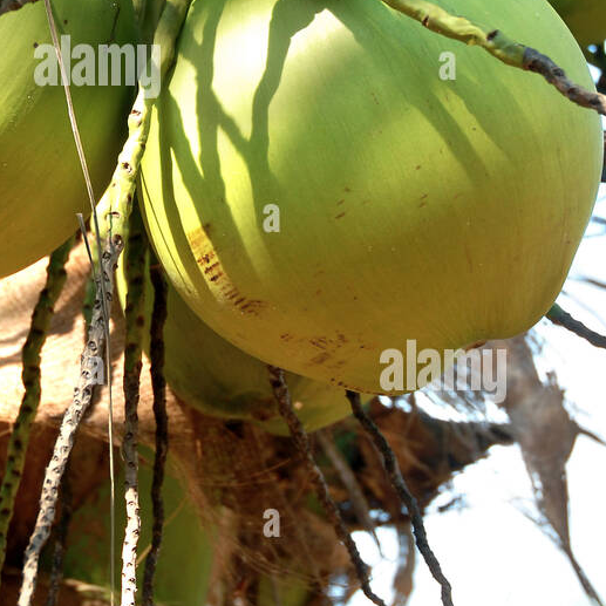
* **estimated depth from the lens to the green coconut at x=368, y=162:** 0.811 metres
